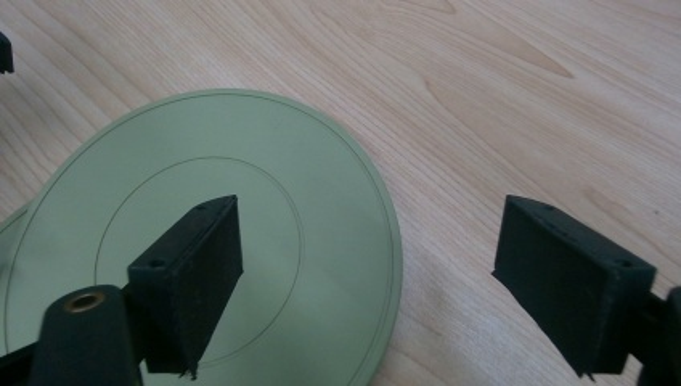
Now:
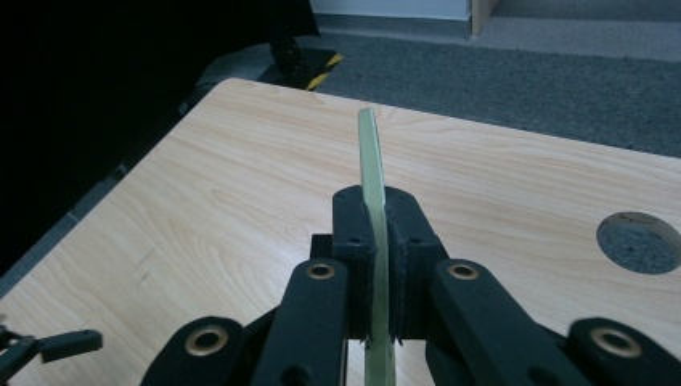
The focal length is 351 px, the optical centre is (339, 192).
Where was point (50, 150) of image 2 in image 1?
out of view
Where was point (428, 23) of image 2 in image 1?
out of view
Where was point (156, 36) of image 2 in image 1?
out of view
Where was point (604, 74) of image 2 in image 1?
out of view
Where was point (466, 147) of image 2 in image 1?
out of view
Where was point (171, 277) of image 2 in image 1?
out of view
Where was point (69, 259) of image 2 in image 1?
out of view
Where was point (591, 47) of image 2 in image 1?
out of view
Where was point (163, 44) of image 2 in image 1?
out of view
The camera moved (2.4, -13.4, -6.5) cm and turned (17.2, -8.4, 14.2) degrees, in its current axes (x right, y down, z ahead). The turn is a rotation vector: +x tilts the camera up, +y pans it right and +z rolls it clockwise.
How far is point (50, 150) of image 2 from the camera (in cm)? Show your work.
Same point in image 1: out of view, so can't triangulate
Depth by eye ≈ 95.8 cm
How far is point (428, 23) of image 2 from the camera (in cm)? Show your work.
Same point in image 1: out of view, so can't triangulate
Depth by eye ≈ 152.8 cm
